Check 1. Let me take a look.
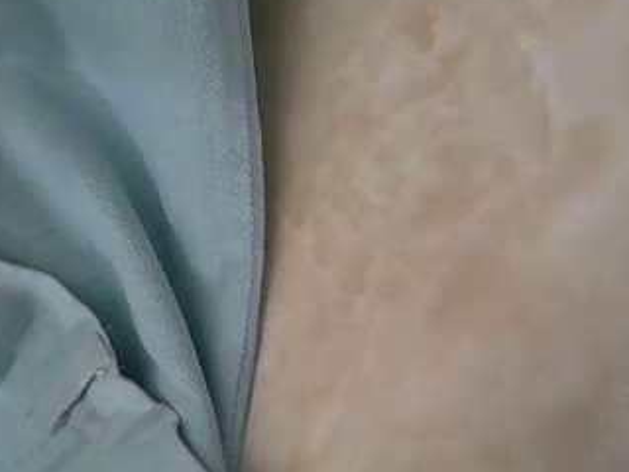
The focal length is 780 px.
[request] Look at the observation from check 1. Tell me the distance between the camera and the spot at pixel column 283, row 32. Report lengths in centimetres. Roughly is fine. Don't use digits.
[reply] Twenty-nine centimetres
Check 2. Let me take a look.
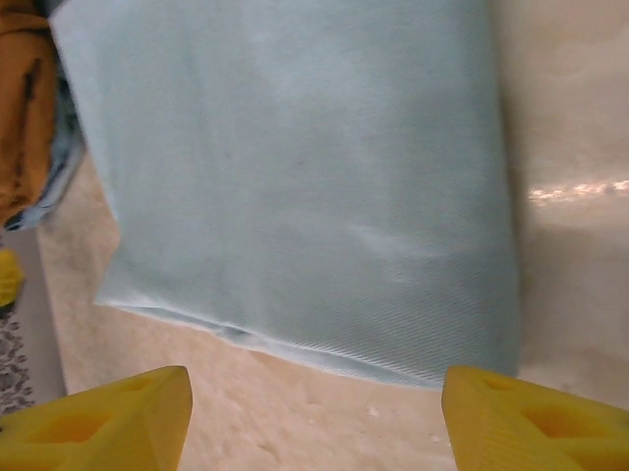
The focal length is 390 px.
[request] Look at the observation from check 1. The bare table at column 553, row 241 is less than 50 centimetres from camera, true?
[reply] Yep
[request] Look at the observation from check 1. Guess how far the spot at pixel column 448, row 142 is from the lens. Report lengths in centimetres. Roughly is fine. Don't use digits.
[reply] Twenty-five centimetres
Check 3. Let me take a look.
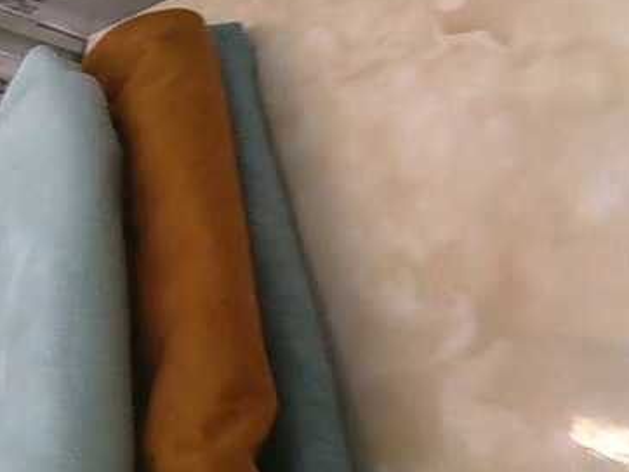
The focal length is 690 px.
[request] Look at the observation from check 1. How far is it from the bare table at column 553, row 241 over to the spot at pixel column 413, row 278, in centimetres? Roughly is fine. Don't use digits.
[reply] Four centimetres
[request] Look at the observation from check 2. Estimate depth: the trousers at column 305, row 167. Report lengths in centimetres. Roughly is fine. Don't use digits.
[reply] Eighteen centimetres
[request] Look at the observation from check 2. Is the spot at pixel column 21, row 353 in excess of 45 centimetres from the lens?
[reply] Yep
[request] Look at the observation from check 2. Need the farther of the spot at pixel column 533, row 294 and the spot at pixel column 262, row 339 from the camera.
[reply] The spot at pixel column 262, row 339
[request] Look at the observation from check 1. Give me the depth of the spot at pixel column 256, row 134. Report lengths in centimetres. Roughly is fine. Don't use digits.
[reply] Twenty-six centimetres
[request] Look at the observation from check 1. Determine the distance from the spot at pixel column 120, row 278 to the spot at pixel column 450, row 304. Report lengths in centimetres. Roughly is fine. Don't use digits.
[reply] Eleven centimetres
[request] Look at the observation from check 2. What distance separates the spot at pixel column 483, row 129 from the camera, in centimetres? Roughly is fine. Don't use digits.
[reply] Fourteen centimetres
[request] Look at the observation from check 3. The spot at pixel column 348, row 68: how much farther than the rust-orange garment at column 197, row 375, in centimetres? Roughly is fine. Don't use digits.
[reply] Seven centimetres
